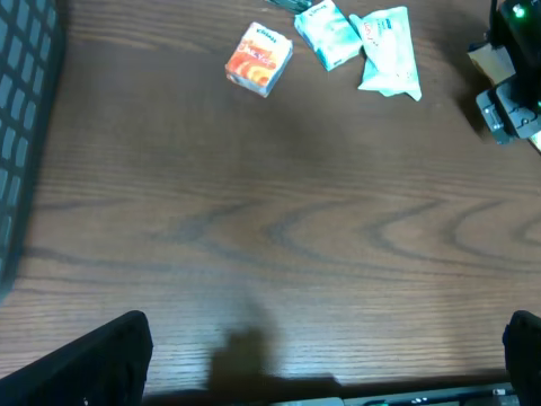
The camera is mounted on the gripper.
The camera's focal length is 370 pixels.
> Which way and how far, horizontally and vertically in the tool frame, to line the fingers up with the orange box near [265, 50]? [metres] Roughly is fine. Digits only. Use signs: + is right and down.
-0.07, -0.05
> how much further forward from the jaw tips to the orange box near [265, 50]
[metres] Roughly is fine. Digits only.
0.39
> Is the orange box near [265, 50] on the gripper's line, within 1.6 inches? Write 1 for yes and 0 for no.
0
